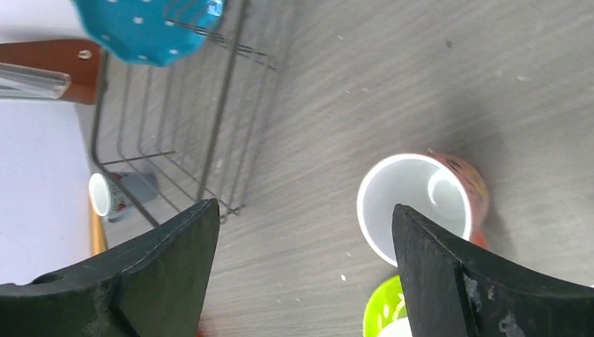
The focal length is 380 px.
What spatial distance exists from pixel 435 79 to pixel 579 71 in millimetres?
108

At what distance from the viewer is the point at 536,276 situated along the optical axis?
78 mm

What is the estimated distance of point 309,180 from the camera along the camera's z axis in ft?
1.46

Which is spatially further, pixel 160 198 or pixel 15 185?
pixel 15 185

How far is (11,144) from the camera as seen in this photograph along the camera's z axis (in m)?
0.82

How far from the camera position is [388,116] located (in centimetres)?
37.2

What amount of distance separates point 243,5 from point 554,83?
352 millimetres

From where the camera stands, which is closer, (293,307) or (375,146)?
(375,146)

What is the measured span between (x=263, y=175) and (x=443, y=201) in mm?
231

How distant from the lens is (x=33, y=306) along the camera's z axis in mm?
52

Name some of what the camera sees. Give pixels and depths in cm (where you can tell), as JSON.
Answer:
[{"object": "rack", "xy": [219, 107]}, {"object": "grey-blue mug", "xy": [111, 195], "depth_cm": 59.6}]

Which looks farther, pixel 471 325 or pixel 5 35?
pixel 5 35

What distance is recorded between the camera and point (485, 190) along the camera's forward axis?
11.26 inches

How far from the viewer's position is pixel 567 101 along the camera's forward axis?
275mm

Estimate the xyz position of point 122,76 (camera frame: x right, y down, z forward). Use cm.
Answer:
(-32.2, -17.0, 70.9)

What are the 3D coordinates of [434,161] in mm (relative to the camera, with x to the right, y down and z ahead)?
(89, -4, 243)

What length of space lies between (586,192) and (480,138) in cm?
8.6

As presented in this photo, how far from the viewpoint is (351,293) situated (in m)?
0.42
